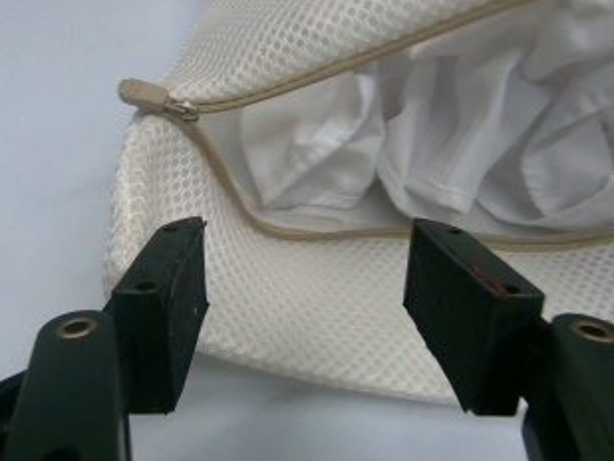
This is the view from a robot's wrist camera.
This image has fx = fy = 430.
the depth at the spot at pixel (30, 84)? 23.1 centimeters
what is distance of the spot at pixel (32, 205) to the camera 17.4 centimeters
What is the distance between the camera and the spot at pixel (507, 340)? 7.5 centimeters
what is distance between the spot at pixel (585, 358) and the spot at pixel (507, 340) 1.2 centimeters
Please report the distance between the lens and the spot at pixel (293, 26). 13.7 centimeters
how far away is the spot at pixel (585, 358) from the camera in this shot 6.5 centimeters
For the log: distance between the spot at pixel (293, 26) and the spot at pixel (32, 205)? 13.1 centimeters
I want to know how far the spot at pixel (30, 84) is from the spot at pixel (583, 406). 28.1 centimeters
